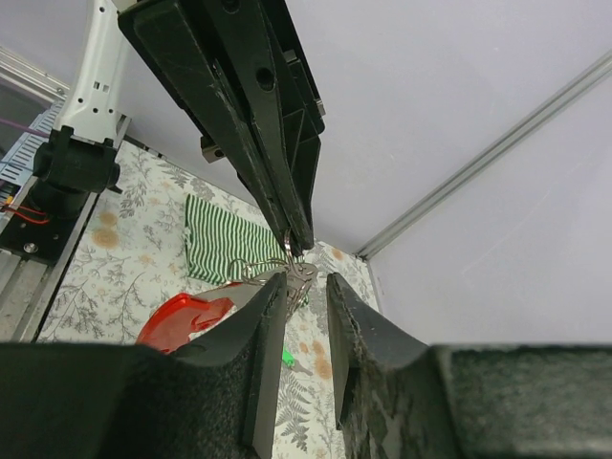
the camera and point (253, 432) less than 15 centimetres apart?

Yes.

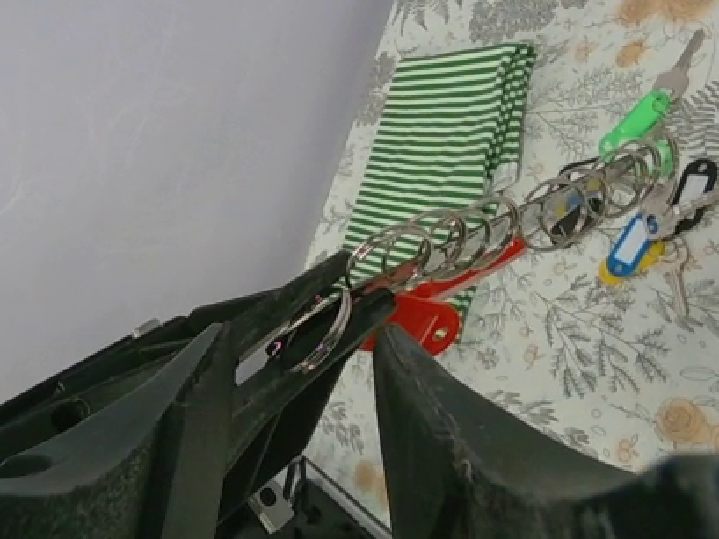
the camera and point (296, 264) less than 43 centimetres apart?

No.

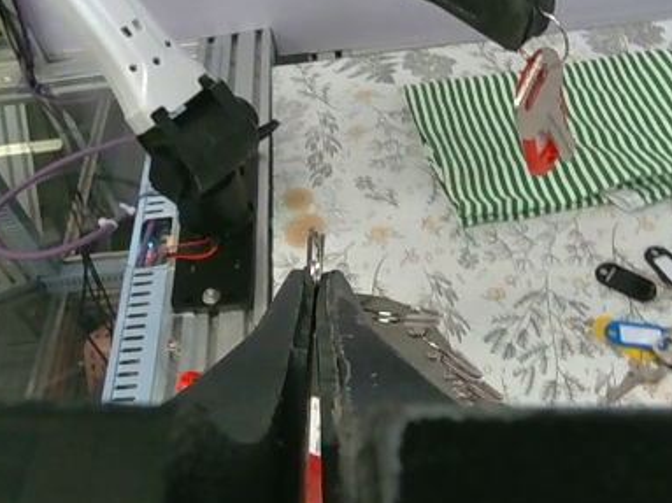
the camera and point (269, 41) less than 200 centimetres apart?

Yes.

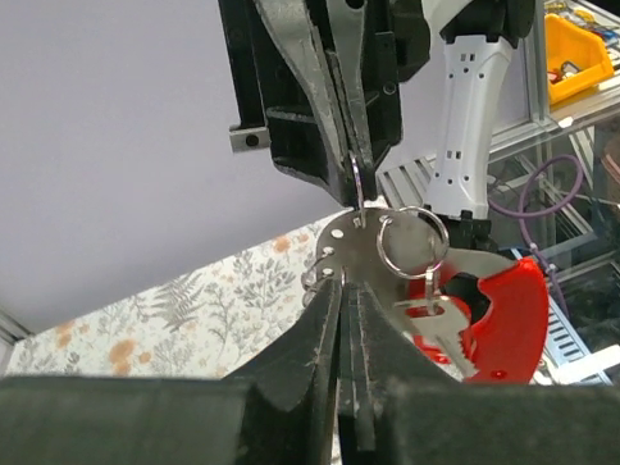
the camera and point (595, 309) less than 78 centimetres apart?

Yes.

